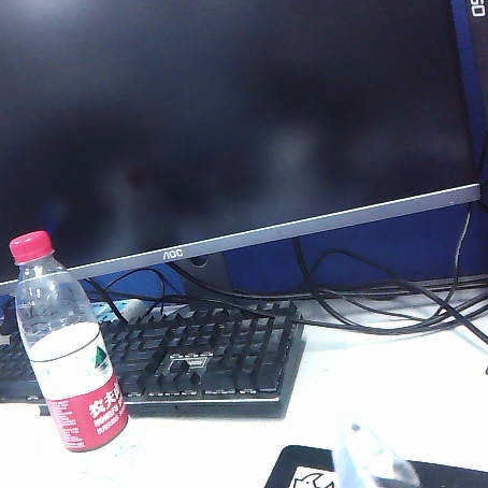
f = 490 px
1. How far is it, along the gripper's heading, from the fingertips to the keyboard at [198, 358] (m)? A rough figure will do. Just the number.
0.31
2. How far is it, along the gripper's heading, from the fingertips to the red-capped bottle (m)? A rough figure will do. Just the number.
0.24
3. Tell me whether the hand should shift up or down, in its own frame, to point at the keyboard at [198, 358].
down
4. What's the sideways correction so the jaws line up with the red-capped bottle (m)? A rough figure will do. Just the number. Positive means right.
-0.10
